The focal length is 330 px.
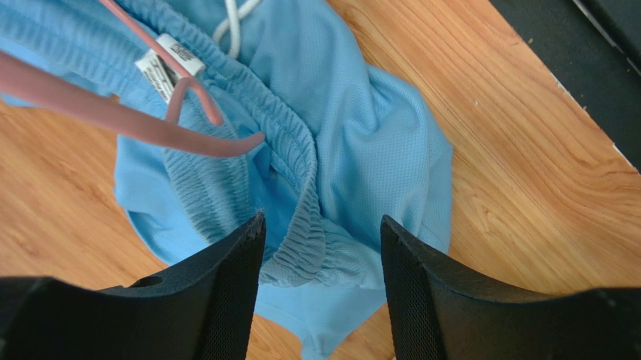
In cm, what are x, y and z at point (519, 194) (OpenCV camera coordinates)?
(13.1, 0.8, 21.8)

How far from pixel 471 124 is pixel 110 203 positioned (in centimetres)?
35.5

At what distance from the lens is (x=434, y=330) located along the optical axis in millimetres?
76

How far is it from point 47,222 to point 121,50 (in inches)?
12.72

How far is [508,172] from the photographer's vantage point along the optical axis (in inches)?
8.42

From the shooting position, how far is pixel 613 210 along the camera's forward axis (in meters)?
0.20

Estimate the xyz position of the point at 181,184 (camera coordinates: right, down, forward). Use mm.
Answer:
(-83, 1, 187)

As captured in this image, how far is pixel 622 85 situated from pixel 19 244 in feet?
2.12

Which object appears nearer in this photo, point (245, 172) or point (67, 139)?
point (245, 172)

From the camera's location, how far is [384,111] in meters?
0.20

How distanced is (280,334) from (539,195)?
29.0 centimetres

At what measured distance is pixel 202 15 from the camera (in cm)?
20.1

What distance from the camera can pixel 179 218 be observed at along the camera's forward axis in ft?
1.02

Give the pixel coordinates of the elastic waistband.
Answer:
[301, 173]

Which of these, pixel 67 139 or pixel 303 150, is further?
pixel 67 139

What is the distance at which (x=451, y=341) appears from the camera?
0.220ft

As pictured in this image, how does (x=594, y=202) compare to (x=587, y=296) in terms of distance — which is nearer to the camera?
(x=587, y=296)

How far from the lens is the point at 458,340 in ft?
0.21
